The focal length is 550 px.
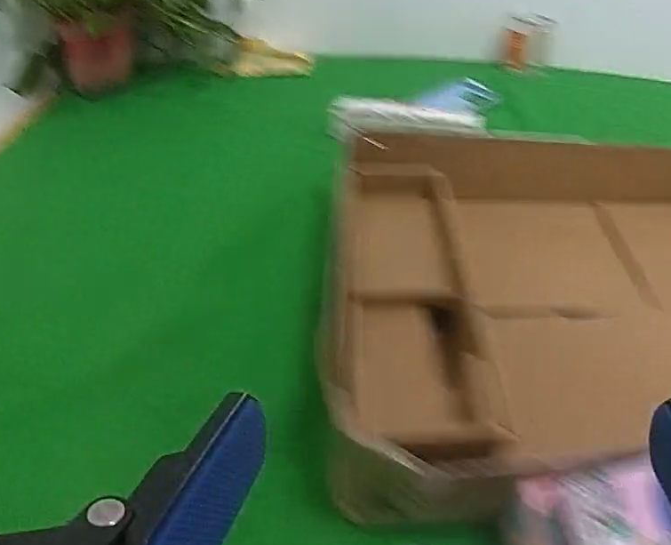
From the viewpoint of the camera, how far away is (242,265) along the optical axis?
1.556 feet

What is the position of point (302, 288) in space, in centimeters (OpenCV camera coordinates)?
(-2.7, 1.3, 44.7)

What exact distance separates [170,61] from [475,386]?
32.88 inches

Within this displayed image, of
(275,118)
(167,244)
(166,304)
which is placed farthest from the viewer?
(275,118)

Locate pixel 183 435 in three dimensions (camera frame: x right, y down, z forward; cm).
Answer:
(-10.2, 10.5, 33.7)

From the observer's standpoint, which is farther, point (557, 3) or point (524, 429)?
point (557, 3)

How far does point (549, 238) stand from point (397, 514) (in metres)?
0.32

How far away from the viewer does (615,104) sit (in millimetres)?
795

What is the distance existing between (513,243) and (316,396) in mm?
235

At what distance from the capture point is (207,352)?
395mm

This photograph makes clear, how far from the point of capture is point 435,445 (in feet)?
0.82

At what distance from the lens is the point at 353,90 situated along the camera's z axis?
0.81 m

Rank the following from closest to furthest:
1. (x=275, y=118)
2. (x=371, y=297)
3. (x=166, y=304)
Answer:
(x=371, y=297)
(x=166, y=304)
(x=275, y=118)

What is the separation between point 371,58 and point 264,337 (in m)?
0.70

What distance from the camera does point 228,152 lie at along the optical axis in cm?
65.0

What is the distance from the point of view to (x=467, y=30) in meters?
0.91

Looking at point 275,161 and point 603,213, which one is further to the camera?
point 275,161

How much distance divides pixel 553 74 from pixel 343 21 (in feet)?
1.31

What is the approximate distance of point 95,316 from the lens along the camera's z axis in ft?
1.40

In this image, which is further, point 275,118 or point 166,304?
point 275,118

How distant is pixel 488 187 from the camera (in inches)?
20.08

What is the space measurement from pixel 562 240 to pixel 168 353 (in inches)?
14.03

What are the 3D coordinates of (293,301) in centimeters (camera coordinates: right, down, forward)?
(-3.4, 2.3, 43.5)
